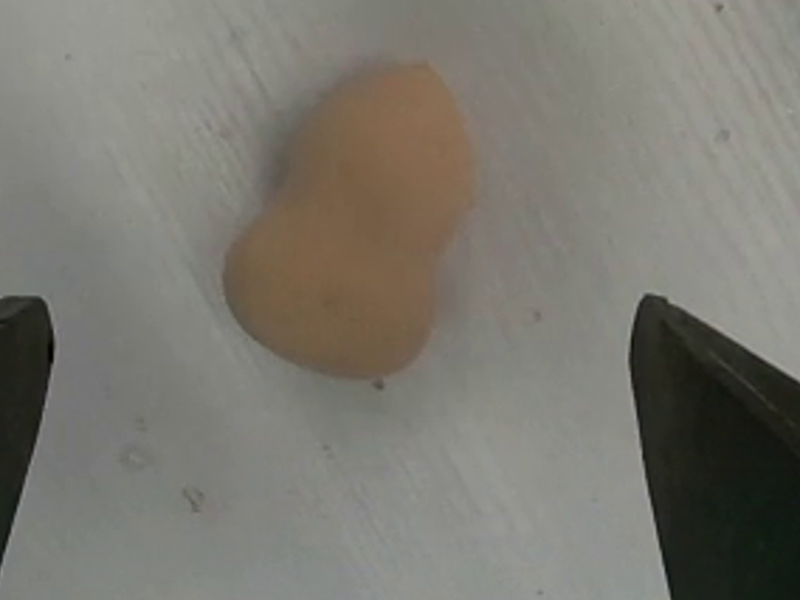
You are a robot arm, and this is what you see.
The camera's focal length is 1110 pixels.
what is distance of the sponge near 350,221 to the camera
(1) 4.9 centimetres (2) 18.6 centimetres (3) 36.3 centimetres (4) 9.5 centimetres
2
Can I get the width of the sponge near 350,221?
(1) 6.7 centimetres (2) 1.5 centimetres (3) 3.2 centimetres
3
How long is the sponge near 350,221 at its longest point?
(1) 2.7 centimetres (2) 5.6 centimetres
2
